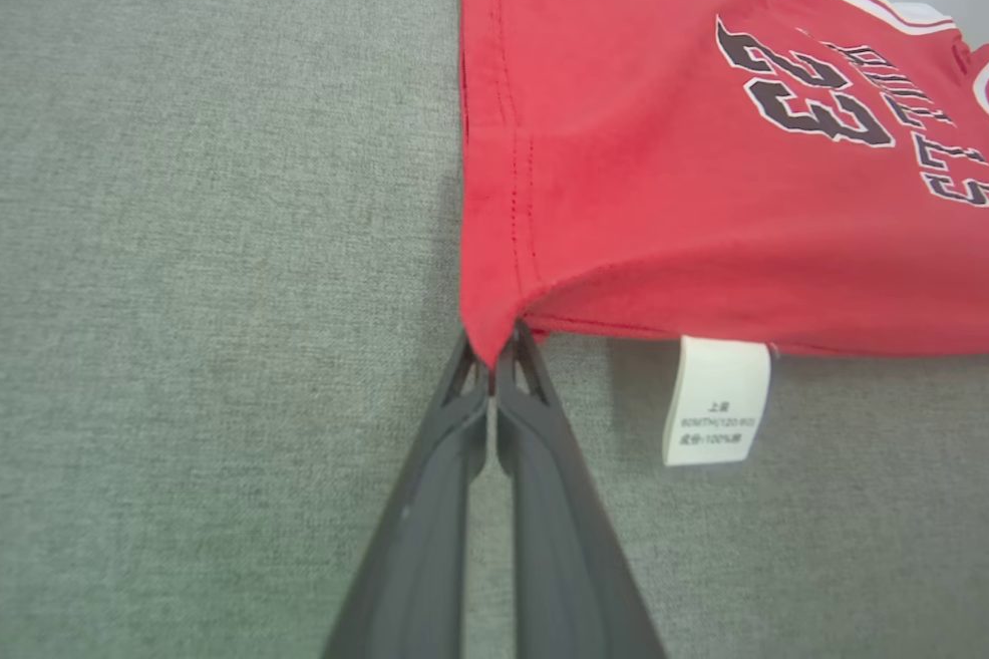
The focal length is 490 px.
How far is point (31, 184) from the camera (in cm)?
12.9
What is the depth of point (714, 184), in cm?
18.1
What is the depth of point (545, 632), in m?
0.06
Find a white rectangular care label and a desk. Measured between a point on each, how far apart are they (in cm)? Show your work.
White rectangular care label: pixel (713, 399), depth ≈ 11.8 cm
Desk: pixel (94, 289), depth ≈ 12.0 cm
Gap across the image ≈ 15.7 cm
Depth gap = 12.0 − 11.8 = 0.2 cm
Total distance = √(gap across the image² + depth gap²) = √(15.7² + 0.2²) = 15.7 cm
